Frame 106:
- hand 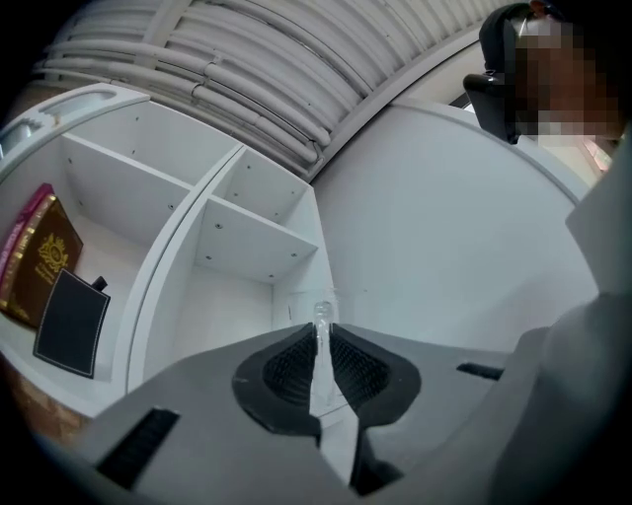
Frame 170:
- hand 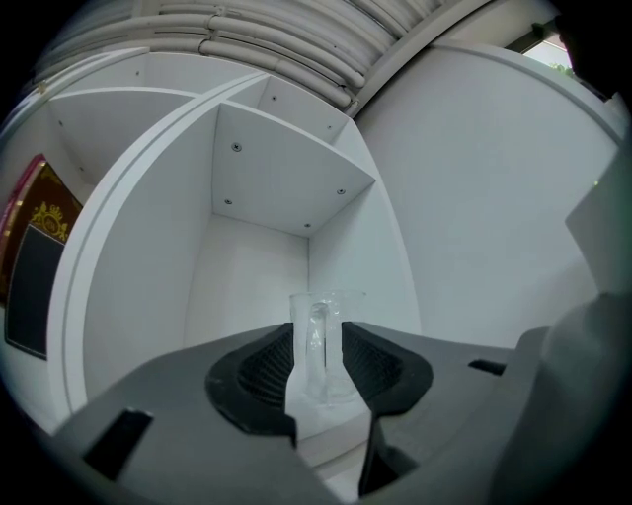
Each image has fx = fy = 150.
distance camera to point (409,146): 21.2 inches
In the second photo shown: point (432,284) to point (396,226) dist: 13.5 inches
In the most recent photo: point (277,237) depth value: 14.0 inches
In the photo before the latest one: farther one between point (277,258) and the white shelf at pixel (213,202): Point (277,258)
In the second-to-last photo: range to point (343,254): 30.4 inches
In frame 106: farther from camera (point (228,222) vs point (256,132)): Point (256,132)
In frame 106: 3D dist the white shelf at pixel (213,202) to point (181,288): 7.4 inches
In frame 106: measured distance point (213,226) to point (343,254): 24.4 inches
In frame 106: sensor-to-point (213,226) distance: 10.3 inches
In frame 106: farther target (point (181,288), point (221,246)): Point (221,246)
